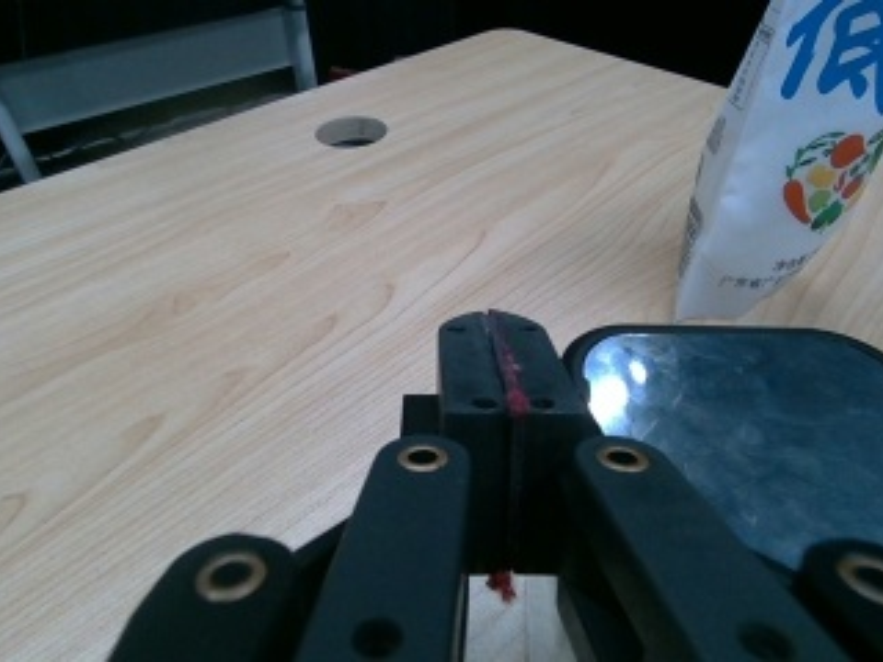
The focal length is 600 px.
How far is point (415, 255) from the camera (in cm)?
30.6
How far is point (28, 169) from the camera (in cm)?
134.9
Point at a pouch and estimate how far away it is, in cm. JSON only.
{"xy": [809, 153], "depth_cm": 21.6}
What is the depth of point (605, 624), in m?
0.065
